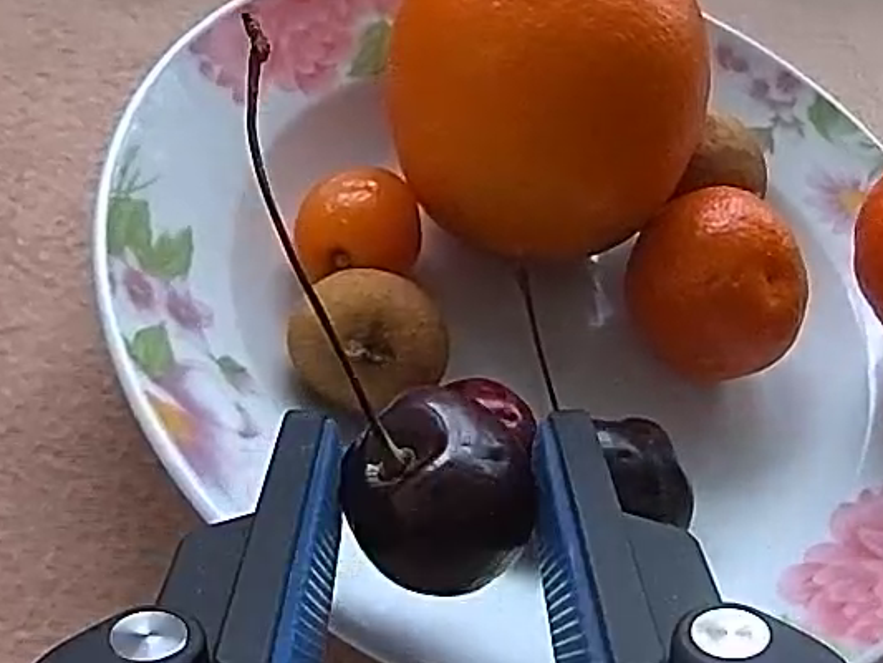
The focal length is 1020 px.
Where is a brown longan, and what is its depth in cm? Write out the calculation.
Location: (368, 330)
Opposite edges: (292, 372), (436, 304)
Size in pixels = √((436 - 292)² + (372 - 304)²) = 159 px
True size ≈ 2.7 cm
Depth = focal length × true size / size in pixels = 1020 × 2.7 / 159 = 17.3 cm
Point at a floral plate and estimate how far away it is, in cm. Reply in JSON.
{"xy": [870, 536], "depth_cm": 16.1}
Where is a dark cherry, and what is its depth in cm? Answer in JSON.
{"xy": [441, 483], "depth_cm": 11.4}
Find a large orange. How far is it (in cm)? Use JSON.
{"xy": [545, 73], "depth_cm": 17.4}
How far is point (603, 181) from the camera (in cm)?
18.1
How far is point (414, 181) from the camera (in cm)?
19.4
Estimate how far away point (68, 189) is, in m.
0.202
